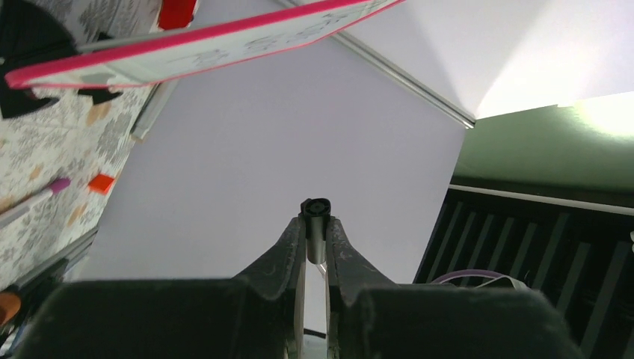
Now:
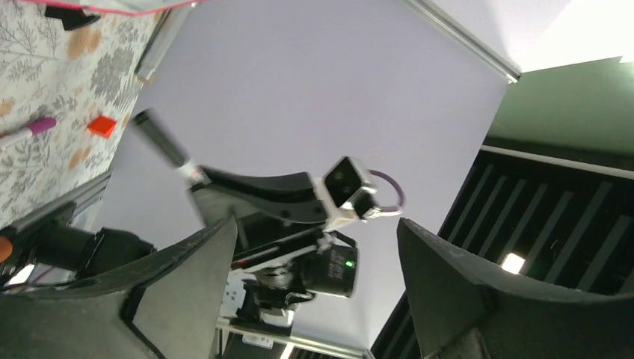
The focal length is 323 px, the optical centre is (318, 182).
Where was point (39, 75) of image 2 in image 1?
[64, 142]
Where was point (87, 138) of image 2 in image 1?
[86, 195]
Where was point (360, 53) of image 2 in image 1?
[334, 108]
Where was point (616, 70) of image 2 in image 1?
[555, 115]
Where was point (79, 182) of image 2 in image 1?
[72, 238]
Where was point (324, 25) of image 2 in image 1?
[301, 84]
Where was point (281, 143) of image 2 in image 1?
[265, 192]
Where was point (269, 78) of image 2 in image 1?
[253, 132]
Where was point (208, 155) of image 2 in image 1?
[195, 206]
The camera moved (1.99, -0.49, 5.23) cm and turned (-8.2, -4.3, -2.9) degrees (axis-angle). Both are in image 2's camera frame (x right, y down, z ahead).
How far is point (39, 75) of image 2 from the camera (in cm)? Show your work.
Match in image 1: (64, 142)
Lens distortion: small
With the camera's turn undone = (64, 142) rotated by (8.2, 4.3, 2.9) degrees = (98, 85)
Shift in x = 98 − 39 = 59 px
Pixels from centre = 98 − 318 = -220 px
Depth = (focal length × move right − pixels from centre × move ahead) / shift = (323 × 1.99 − (-220) × 5.23) / 59 = (642.77 − (-1150.6)) / 59 = 1793.37 / 59 = 30.4 cm
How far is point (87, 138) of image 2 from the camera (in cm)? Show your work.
Match in image 1: (86, 195)
Lens distortion: small
With the camera's turn undone = (86, 195) rotated by (8.2, 4.3, 2.9) degrees = (120, 138)
Shift in x = 120 − 87 = 33 px
Pixels from centre = 120 − 318 = -198 px
Depth = (focal length × move right − pixels from centre × move ahead) / shift = (323 × 1.99 − (-198) × 5.23) / 33 = (642.77 − (-1035.54)) / 33 = 1678.31 / 33 = 50.9 cm
